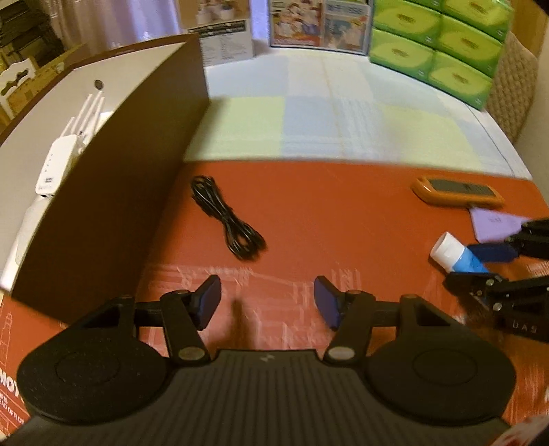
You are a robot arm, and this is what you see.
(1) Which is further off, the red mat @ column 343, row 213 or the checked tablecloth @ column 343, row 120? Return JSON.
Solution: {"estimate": "checked tablecloth"}
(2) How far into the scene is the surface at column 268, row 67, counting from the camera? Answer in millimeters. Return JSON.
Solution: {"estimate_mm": 423}
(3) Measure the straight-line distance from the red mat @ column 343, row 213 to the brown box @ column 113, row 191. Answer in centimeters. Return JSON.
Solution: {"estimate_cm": 19.9}
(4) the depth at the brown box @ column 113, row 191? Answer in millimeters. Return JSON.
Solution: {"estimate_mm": 162}
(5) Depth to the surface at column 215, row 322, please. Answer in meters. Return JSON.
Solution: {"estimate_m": 0.184}
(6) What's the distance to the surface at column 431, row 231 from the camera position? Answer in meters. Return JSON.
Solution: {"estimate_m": 0.219}
